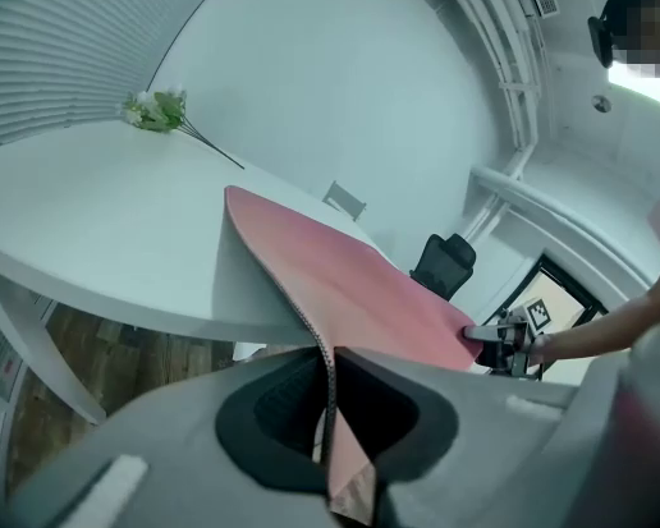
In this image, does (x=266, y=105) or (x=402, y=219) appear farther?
(x=402, y=219)

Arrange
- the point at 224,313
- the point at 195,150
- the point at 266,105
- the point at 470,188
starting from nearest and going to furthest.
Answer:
the point at 224,313 < the point at 195,150 < the point at 266,105 < the point at 470,188

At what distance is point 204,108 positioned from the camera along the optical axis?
72.0 centimetres

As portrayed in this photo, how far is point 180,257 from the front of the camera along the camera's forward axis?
12.1cm

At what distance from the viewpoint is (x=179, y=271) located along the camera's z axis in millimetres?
119

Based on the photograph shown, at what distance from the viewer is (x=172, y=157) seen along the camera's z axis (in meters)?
0.213

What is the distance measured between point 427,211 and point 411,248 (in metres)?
0.487

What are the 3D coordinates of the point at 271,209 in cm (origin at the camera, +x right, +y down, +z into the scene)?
(-8.9, -8.4, 27.9)

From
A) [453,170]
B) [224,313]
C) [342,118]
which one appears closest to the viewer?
[224,313]

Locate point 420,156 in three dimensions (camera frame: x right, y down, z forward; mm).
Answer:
(810, -943, 1477)

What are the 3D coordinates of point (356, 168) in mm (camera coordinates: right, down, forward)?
(205, -731, 1361)

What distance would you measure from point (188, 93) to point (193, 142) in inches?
30.24

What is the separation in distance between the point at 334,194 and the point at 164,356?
3.967 feet

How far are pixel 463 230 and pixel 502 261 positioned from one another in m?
0.576

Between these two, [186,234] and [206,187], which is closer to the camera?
[186,234]

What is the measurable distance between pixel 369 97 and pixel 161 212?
4.864 ft

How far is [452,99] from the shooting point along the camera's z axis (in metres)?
1.198

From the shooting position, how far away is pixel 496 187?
1.650 metres

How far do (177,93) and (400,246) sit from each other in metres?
2.189

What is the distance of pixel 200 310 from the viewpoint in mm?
102

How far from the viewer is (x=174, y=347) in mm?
603

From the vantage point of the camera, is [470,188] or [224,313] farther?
[470,188]

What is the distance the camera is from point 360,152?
128.7 centimetres
